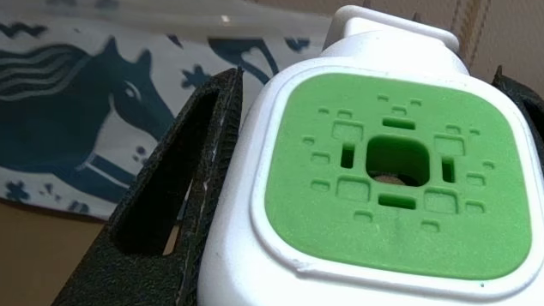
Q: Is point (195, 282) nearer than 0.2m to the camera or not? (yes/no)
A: Yes
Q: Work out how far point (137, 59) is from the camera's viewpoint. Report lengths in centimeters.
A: 23.5cm
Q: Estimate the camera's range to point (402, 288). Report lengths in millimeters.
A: 67mm
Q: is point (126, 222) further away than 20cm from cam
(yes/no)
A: No
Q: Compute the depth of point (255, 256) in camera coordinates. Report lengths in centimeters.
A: 7.2cm
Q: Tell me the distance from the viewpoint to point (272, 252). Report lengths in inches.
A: 2.8in
